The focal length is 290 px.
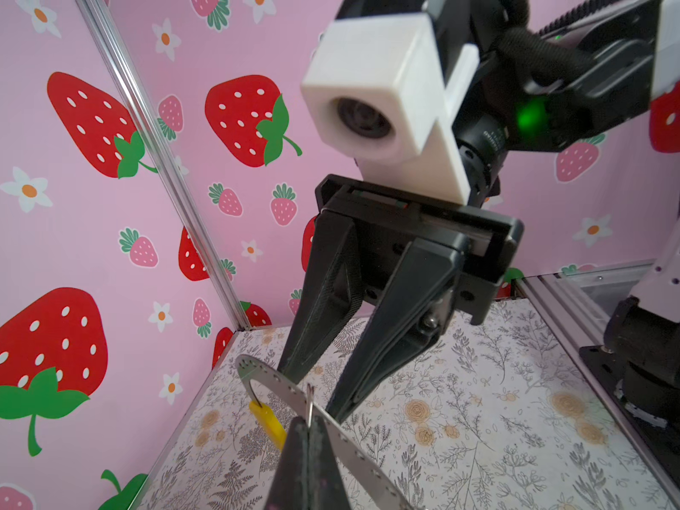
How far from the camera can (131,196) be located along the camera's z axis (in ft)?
1.871

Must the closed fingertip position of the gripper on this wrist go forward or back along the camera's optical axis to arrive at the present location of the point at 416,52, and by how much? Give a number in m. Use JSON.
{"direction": "back", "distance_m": 0.020}

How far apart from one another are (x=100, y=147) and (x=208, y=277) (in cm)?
36.9

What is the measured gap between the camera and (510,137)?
7.83 inches

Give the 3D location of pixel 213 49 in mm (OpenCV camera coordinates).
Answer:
(-258, -385, 564)

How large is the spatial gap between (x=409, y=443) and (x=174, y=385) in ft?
1.625

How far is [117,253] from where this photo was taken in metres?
0.515

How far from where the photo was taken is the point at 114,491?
1.396 ft

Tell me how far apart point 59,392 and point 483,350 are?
71.1 centimetres

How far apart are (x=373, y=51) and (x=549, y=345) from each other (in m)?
0.602

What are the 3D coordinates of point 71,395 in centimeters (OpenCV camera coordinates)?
(-42.8, 20.8, 39.7)

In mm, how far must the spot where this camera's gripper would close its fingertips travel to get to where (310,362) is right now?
49

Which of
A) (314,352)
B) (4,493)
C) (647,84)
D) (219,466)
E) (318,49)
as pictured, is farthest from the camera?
(219,466)

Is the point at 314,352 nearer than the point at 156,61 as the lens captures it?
Yes

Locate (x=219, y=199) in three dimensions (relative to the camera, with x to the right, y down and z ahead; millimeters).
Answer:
(-309, -128, 696)

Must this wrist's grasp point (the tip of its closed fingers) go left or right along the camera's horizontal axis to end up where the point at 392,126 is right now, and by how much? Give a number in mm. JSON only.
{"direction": "right", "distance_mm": 26}

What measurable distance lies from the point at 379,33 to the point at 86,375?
1.990 ft

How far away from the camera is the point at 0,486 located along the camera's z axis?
0.993 feet

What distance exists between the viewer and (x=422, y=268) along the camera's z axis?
12.4cm

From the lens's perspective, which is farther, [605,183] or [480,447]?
[605,183]

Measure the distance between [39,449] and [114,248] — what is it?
318 millimetres

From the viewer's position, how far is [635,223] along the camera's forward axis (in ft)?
2.020

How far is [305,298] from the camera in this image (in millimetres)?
133

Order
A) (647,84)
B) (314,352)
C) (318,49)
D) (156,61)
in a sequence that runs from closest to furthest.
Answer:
(318,49)
(314,352)
(647,84)
(156,61)

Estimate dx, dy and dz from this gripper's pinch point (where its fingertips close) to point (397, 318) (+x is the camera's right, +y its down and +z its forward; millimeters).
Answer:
(34, -30, 29)

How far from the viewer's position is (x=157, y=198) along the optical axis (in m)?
0.635

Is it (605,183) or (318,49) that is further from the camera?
(605,183)
